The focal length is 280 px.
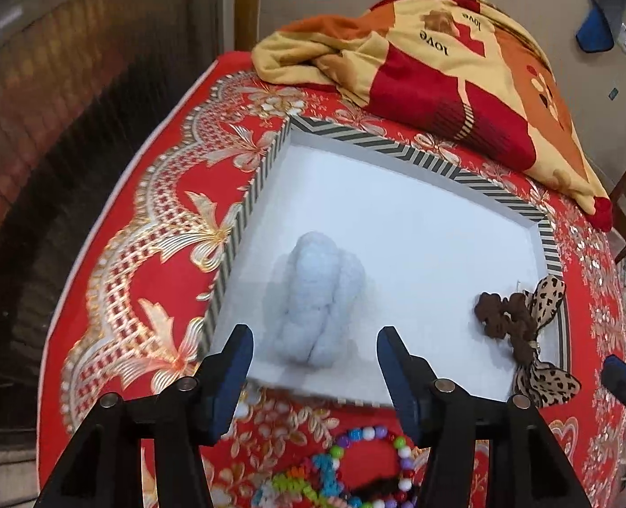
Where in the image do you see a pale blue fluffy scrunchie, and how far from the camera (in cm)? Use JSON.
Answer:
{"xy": [317, 300], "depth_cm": 15.7}

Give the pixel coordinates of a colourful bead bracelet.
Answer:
(375, 466)

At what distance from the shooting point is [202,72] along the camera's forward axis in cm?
46.9

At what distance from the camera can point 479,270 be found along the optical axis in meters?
0.234

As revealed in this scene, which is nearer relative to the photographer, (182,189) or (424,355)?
(424,355)

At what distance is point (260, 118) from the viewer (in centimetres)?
28.5

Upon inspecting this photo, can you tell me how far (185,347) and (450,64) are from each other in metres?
0.490

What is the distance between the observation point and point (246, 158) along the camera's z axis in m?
0.253

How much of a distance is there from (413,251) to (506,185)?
226 mm

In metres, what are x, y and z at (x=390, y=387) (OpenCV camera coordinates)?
(0.029, 0.049, 0.091)

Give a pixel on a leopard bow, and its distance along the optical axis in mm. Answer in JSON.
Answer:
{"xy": [509, 318], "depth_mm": 195}

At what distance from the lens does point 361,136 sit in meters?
0.246

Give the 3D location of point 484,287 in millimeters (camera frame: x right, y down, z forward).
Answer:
(164, 30, 226)

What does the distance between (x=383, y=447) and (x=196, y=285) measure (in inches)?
7.10

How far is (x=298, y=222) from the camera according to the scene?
225 millimetres

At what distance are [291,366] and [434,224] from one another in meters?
0.185

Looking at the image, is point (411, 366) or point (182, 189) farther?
point (182, 189)

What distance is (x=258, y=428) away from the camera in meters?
0.153

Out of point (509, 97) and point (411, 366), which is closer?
point (411, 366)

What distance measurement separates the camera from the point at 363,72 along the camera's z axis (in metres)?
0.291
